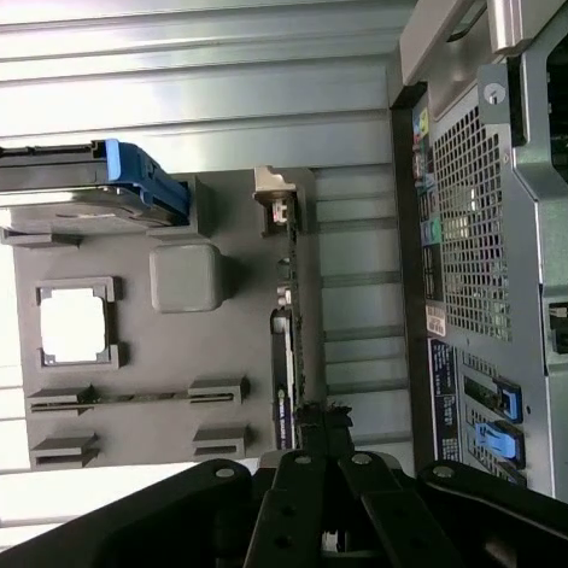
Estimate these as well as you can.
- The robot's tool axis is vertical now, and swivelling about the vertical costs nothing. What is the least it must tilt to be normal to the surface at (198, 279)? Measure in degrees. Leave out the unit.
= 0
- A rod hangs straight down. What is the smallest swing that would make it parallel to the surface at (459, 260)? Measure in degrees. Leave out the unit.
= 1
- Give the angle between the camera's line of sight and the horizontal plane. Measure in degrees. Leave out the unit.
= 88
